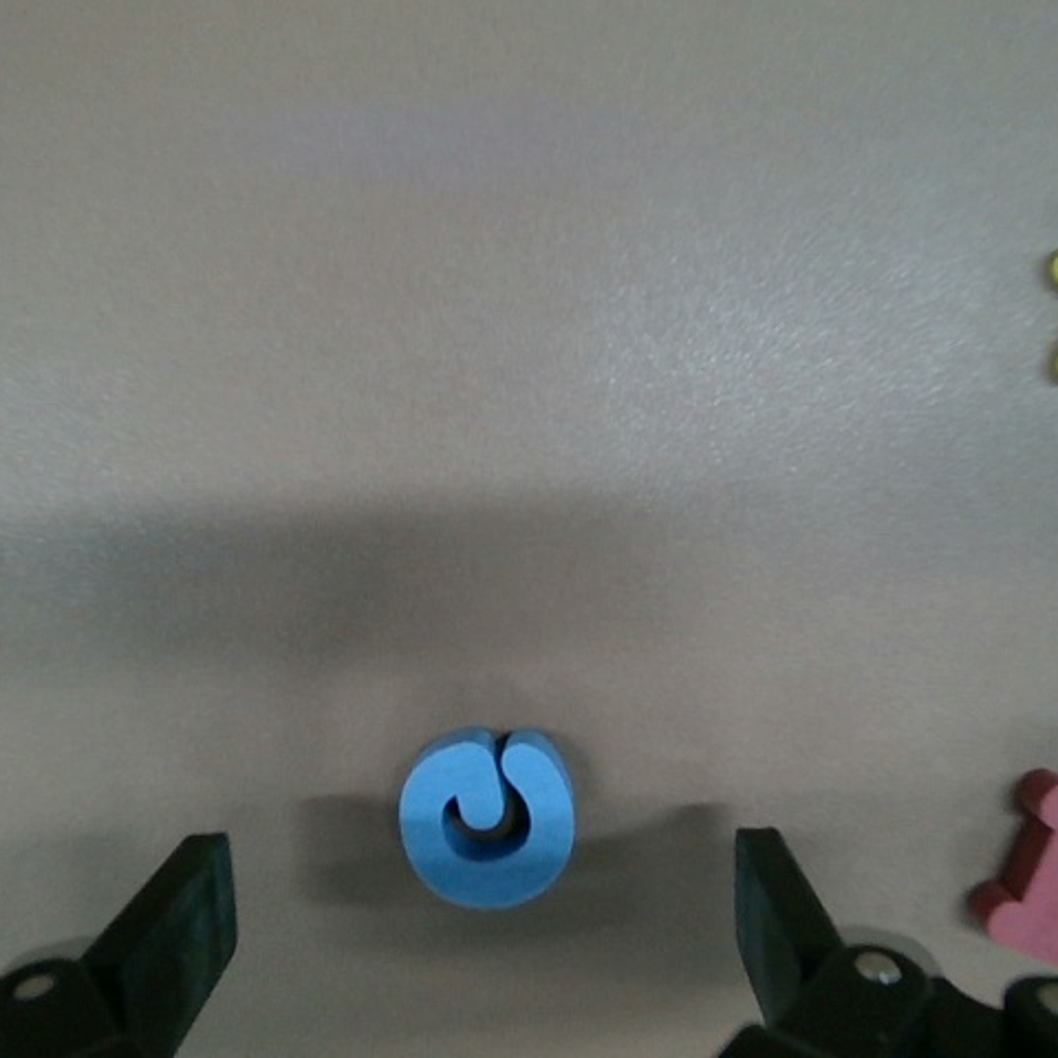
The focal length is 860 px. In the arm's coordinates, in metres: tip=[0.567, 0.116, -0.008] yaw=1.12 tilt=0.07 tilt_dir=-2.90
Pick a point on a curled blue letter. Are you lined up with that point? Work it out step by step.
Curled blue letter: at (488, 818)
Where the gripper would land: (487, 842)
Gap right in the image ≈ 0.002 m
Gap up in the image ≈ 0.010 m
Image right, in the arm's axes = (cos(yaw), sin(yaw)) = (cos(1.12), sin(1.12)) = (0.436, 0.900)
Image up, in the arm's axes = (-sin(yaw), cos(yaw)) = (-0.900, 0.436)
Move = gap right · image right + gap up · image up = 0.002 · (0.436, 0.900) + 0.010 · (-0.900, 0.436) = (-0.008, 0.006) m
Goal = tip + move = (0.567, 0.116) + (-0.008, 0.006) = (0.559, 0.122) m
Length of the move = √((-0.008)² + 0.006²) = 0.010 m
Lined up (within 0.02 m)? 0.010 < 0.02, so yes
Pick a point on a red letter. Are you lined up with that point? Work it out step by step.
Red letter: at (1050, 862)
Where the gripper would land: (487, 842)
Gap right in the image ≈ 0.102 m
Gap up in the image ≈ 0.000 m
Image right, in the arm's axes = (cos(yaw), sin(yaw)) = (cos(1.12), sin(1.12)) = (0.436, 0.900)
Image up, in the arm's axes = (-sin(yaw), cos(yaw)) = (-0.900, 0.436)
Move = gap right · image right + gap up · image up = 0.102 · (0.436, 0.900) + 0.000 · (-0.900, 0.436) = (0.044, 0.092) m
Goal = tip + move = (0.567, 0.116) + (0.044, 0.092) = (0.611, 0.208) m
Length of the move = √(0.044² + 0.092²) = 0.102 m
Lined up (within 0.02 m)? 0.102 ≥ 0.02, so no
